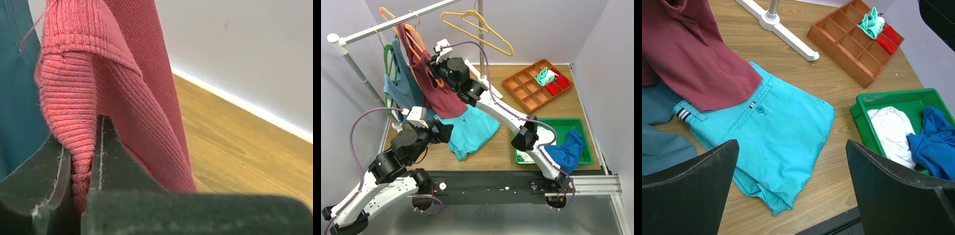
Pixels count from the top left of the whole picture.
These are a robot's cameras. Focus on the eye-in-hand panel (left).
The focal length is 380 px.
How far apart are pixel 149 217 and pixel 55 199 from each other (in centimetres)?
4.2

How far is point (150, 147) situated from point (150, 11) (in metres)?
0.057

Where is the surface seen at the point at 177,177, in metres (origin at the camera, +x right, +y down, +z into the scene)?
(0.009, 0.026, 0.176)

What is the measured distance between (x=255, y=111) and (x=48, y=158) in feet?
1.810

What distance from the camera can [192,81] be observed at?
66.1cm

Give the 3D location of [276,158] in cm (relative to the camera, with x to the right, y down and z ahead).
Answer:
(16.6, 5.5, 56.7)

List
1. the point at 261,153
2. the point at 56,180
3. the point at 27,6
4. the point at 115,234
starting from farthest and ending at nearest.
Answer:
the point at 261,153
the point at 27,6
the point at 56,180
the point at 115,234

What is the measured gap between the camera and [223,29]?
56.5cm

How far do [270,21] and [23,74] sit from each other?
35.7 centimetres

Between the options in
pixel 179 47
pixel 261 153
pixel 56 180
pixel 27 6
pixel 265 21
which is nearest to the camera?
pixel 56 180

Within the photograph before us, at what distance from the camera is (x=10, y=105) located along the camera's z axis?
0.917ft

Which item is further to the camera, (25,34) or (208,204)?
(25,34)

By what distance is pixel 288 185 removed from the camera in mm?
541

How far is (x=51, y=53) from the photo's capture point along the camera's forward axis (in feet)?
0.325

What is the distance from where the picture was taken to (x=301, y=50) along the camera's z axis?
1.687 ft

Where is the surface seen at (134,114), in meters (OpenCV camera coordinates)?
(-0.008, -0.001, 0.139)

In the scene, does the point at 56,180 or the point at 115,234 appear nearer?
the point at 115,234

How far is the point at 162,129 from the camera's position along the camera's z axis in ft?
0.494

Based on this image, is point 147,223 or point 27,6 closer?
point 147,223

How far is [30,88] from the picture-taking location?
0.939ft

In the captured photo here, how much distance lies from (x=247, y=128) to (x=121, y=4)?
1.563ft

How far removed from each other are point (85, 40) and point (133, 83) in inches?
1.19

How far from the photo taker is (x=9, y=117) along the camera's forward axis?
0.934ft
